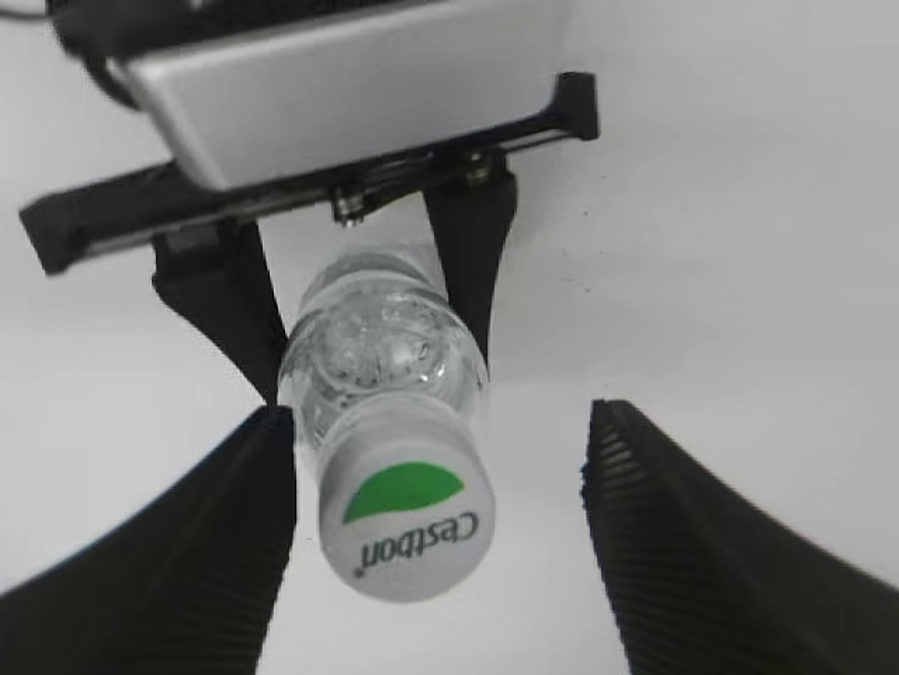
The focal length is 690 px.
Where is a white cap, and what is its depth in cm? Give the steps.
Position in the image: (408, 505)
Endpoints: (406, 397), (406, 601)
Size in the image = 601 - 397 = 204 px
Real size ~ 3.6 cm
Depth = focal length * real size / size in the image = 690 * 3.6 / 204 = 12.2 cm
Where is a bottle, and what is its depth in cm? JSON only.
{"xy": [382, 380], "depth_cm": 15.7}
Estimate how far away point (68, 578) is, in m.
0.07
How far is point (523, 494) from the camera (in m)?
0.31
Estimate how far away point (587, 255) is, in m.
0.29
